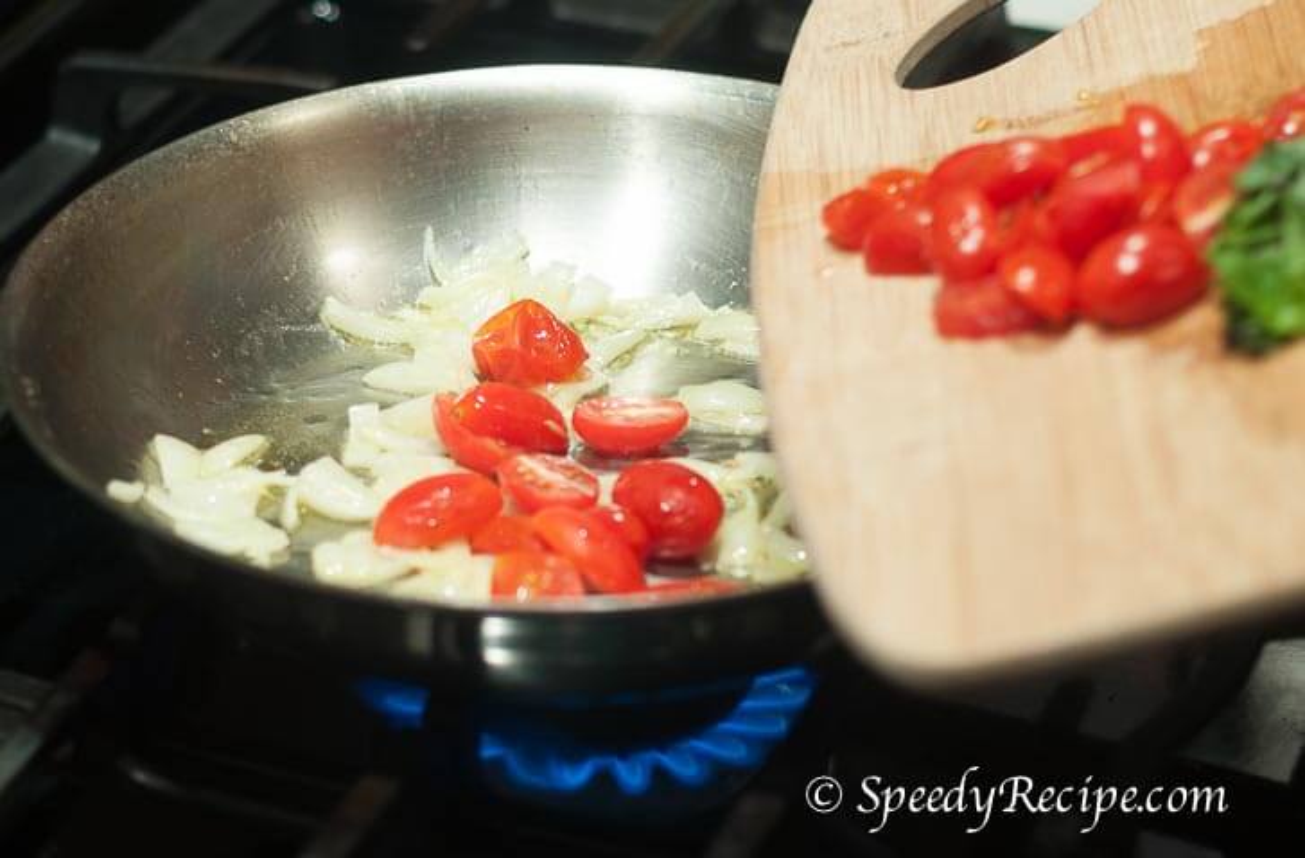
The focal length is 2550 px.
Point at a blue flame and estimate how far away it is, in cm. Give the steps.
Pixel: (625, 765)
Endpoints: (367, 704), (790, 729)
Apparent size = sqrt((790 - 367)**2 + (729 - 704)**2) = 424 px
Physical size ~ 9.7 cm
Depth = focal length * physical size / apparent size = 2550 * 9.7 / 424 = 58.3 cm
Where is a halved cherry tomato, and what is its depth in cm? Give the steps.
Pixel: (1000, 169)
Endpoints: (928, 180), (1067, 158)
Apparent size = sqrt((1067 - 928)**2 + (180 - 158)**2) = 141 px
Physical size ~ 3.1 cm
Depth = focal length * physical size / apparent size = 2550 * 3.1 / 141 = 56.1 cm
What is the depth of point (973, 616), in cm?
46.5
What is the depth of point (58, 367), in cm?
62.4
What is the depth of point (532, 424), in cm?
63.5
